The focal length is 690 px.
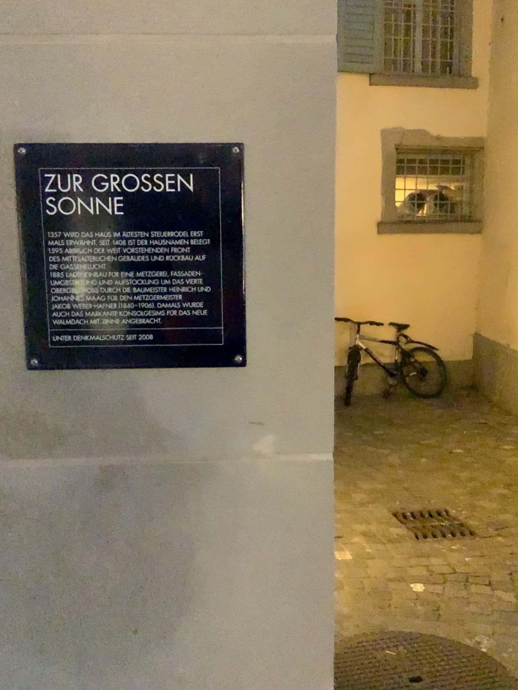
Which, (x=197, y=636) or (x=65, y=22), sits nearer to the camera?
(x=65, y=22)

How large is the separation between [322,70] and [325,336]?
329 mm

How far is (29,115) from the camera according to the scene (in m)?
0.84

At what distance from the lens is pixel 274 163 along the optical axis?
33.5 inches

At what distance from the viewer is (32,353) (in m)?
0.87

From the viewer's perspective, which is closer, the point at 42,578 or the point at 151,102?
the point at 151,102

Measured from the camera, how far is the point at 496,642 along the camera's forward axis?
2.67 meters

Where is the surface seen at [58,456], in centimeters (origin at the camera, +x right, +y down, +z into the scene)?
(-26, 15, 90)

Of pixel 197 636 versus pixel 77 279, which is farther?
pixel 197 636

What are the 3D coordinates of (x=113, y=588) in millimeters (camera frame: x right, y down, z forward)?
(-195, 326, 918)

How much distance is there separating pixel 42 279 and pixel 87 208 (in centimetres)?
11

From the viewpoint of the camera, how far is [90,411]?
0.89 m

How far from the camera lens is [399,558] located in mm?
3488

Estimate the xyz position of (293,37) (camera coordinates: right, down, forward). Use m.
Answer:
(0.04, -0.37, 0.83)

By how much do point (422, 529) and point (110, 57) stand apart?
353 centimetres

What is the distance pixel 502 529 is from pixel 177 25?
3.66 meters

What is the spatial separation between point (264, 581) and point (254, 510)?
10cm

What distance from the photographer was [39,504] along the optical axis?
90 centimetres

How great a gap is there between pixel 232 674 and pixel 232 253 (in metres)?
0.57

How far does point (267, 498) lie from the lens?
0.91 metres

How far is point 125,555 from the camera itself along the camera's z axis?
91cm
